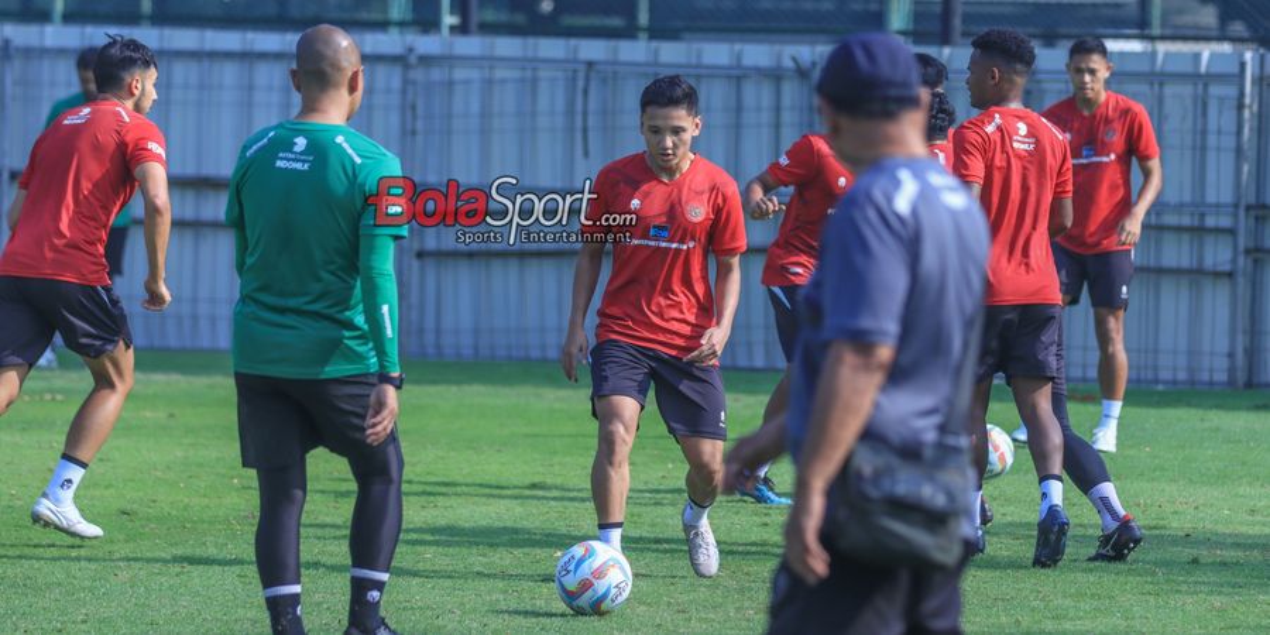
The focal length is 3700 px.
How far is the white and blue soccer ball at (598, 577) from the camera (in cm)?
1354.7
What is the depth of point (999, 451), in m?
19.250
